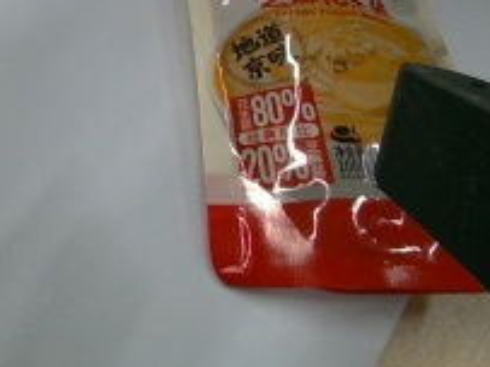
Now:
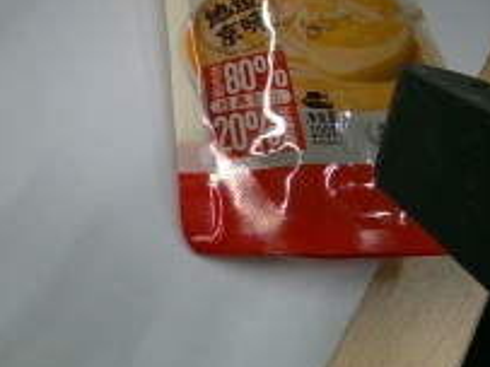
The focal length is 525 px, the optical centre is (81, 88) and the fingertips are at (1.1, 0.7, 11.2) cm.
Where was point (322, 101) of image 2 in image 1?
[350, 136]
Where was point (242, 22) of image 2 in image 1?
[269, 56]
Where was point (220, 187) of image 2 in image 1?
[249, 219]
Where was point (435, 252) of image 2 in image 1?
[463, 289]
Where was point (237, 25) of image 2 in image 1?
[264, 58]
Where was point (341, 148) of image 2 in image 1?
[369, 183]
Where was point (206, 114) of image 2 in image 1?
[234, 146]
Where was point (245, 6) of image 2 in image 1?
[271, 39]
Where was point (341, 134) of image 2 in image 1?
[369, 168]
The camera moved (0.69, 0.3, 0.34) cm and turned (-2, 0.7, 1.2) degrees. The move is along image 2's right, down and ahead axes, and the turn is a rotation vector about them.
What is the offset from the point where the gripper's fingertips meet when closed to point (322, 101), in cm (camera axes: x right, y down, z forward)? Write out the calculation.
In image 1: (350, 136)
Lens distortion: small
Corrected for the turn = (350, 136) rotated by (2, -0.7, -1.2) degrees = (342, 112)
Shift in x = 342 - 322 = 20 px
Pixels from centre = 342 - 81 = 261 px
Depth = (focal length · move right - pixels from centre · move ahead) / shift = (525 · 0.69 - 261 · 0.34) / 20 = (362.25 - 88.74) / 20 = 273.51 / 20 = 13.7 cm
Right of the camera = (x - centre x) · depth / focal length = (322 - 81) · 13.7 / 525 = 6.3 cm
Down from the camera = (y - centre y) · depth / focal length = (101 - 88) · 13.7 / 525 = 0.3 cm
From the fingertips = (right, down, depth) - fingertips = (6.3, 0.3, 13.7) - (1.1, 0.7, 11.2) = (5.2, -0.4, 2.5) cm
Would the fingertips close on that exact spot? no
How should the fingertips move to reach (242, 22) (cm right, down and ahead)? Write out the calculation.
In image 1: (269, 56)
Lens distortion: small
Corrected for the turn = (269, 56) rotated by (2, -0.7, -1.2) degrees = (261, 34)
Shift in x = 261 - 242 = 19 px
Pixels from centre = 261 - 81 = 180 px
Depth = (focal length · move right - pixels from centre · move ahead) / shift = (525 · 0.69 - 180 · 0.34) / 19 = (362.25 - 61.2) / 19 = 301.05 / 19 = 15.8 cm
Right of the camera = (x - centre x) · depth / focal length = (242 - 81) · 15.8 / 525 = 4.8 cm
Down from the camera = (y - centre y) · depth / focal length = (22 - 88) · 15.8 / 525 = -2.0 cm
From the fingertips = (right, down, depth) - fingertips = (4.8, -2.0, 15.8) - (1.1, 0.7, 11.2) = (3.7, -2.7, 4.6) cm
Would the fingertips close on that exact spot? no
